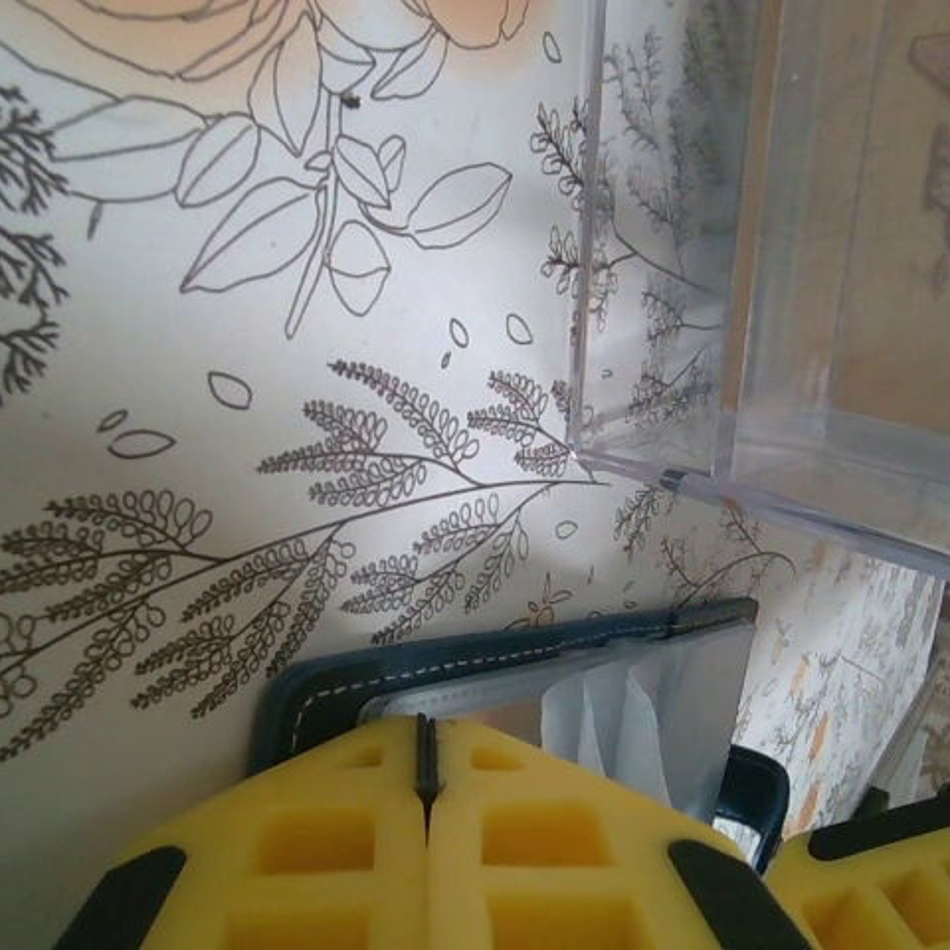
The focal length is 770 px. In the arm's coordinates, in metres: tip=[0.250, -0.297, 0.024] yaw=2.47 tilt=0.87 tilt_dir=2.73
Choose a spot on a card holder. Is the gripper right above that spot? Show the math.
Card holder: pixel (365, 681)
Where the gripper would land: (369, 730)
Gap right in the picture ≈ -0.002 m
Gap up in the picture ≈ 0.010 m
Picture right, in the arm's axes = (cos(yaw), sin(yaw)) = (cos(2.47), sin(2.47)) = (-0.783, 0.622)
Picture up, in the arm's axes = (-sin(yaw), cos(yaw)) = (-0.622, -0.783)
Move = gap right · picture right + gap up · picture up = -0.002 · (-0.783, 0.622) + 0.010 · (-0.622, -0.783) = (-0.005, -0.009) m
Target = tip + move = (0.250, -0.297) + (-0.005, -0.009) = (0.245, -0.306) m
Length of the move = √((-0.005)² + (-0.009)²) = 0.010 m
Lined up (within 0.02 m)? 0.010 < 0.02, so yes
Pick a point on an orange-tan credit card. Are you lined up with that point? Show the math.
Orange-tan credit card: pixel (879, 198)
Where the gripper would land: (369, 730)
Gap right in the picture ≈ 0.067 m
Gap up in the picture ≈ 0.066 m
Picture right, in the arm's axes = (cos(yaw), sin(yaw)) = (cos(2.47), sin(2.47)) = (-0.783, 0.622)
Picture up, in the arm's axes = (-sin(yaw), cos(yaw)) = (-0.622, -0.783)
Move = gap right · picture right + gap up · picture up = 0.067 · (-0.783, 0.622) + 0.066 · (-0.622, -0.783) = (-0.094, -0.010) m
Target = tip + move = (0.250, -0.297) + (-0.094, -0.010) = (0.156, -0.307) m
Length of the move = √((-0.094)² + (-0.010)²) = 0.095 m
Lined up (within 0.02 m)? 0.095 ≥ 0.02, so no
